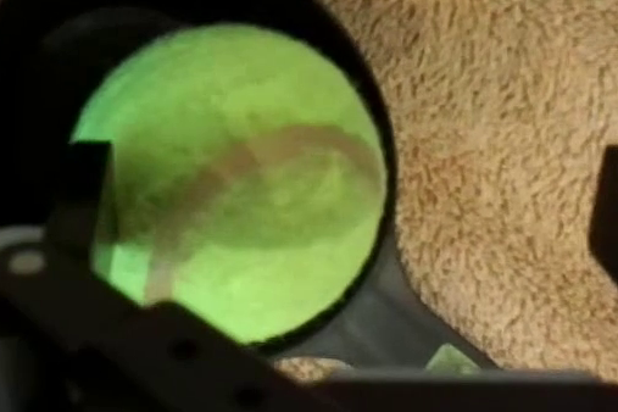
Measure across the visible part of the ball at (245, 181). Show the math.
Real size ≈ 6.0 cm
Edges: (81, 117), (377, 233)
Apparent size = √((377 - 81)² + (233 - 117)²) = 318 px
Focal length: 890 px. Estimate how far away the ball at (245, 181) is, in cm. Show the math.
Distance from the camera = focal length · real size / apparent size = 890 · 6.0 / 318 = 16.8 cm
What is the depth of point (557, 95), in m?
0.228
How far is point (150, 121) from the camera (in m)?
0.162
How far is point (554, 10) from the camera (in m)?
0.227
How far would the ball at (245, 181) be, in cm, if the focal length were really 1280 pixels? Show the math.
Distance from the camera = focal length · real size / apparent size = 1280 · 6.0 / 318 = 24.2 cm
